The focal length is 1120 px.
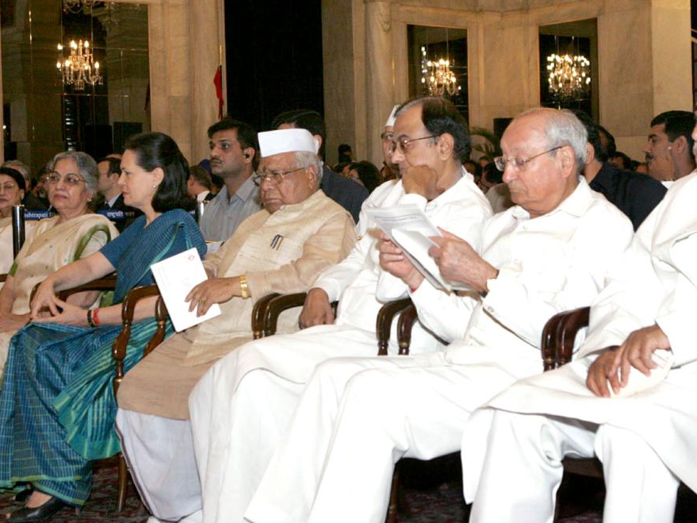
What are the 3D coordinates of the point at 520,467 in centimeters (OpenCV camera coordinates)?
(47, 56, 304)

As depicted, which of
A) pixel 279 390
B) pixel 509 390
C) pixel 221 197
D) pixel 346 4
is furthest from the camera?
pixel 346 4

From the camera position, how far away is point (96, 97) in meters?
13.2

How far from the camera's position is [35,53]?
1278 cm

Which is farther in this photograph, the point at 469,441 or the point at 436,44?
the point at 436,44

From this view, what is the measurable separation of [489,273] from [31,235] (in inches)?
130

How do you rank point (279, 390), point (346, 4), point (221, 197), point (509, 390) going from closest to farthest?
point (509, 390)
point (279, 390)
point (221, 197)
point (346, 4)

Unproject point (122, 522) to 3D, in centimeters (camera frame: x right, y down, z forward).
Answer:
(-92, 106, 461)

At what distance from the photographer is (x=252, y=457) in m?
3.83

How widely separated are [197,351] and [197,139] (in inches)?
356

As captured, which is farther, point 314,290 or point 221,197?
point 221,197

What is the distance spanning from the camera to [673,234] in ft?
11.2

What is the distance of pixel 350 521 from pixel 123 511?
1.87m

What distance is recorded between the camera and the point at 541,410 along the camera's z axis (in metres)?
2.97

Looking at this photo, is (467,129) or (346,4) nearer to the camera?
(467,129)

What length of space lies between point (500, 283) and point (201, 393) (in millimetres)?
1308

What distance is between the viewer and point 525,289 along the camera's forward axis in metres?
3.43

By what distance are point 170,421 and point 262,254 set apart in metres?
0.79

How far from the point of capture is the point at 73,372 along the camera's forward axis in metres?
4.83

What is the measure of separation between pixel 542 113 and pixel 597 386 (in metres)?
0.96

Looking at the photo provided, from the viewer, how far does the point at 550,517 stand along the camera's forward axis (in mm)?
3124

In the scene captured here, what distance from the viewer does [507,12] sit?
16.6 meters

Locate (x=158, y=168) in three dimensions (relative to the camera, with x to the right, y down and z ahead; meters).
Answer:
(-0.84, -0.41, 4.99)
